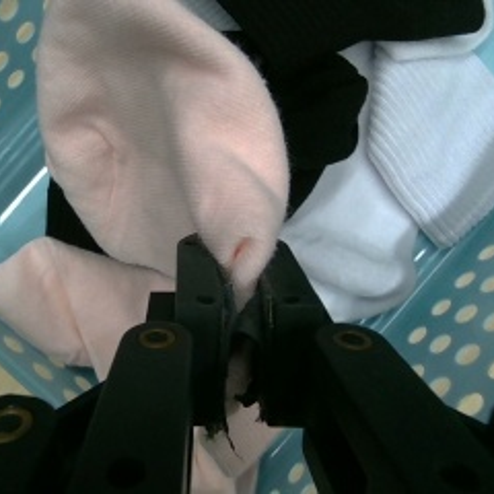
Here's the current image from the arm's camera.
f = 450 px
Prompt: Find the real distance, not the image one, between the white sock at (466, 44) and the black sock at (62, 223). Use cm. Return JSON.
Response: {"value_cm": 19}

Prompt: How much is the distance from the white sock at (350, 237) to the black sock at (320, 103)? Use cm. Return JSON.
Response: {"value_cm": 6}

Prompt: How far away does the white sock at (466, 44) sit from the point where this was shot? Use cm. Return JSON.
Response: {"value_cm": 19}

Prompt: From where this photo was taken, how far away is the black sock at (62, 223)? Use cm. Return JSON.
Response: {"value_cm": 19}

